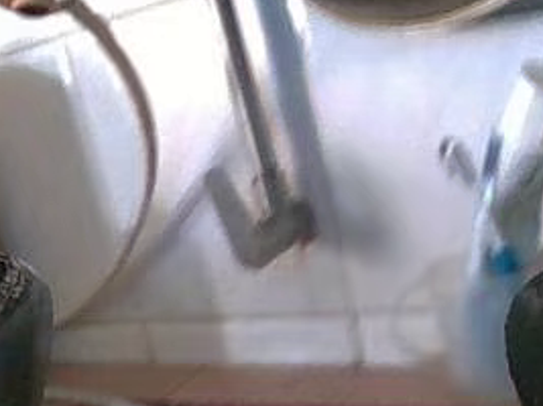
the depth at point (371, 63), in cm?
51.2 cm
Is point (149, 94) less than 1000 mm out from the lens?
yes
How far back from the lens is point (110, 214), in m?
0.643 m
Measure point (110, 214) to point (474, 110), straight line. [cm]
29.5 cm
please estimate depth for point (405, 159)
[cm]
51.7 cm
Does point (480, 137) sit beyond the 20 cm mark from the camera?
yes
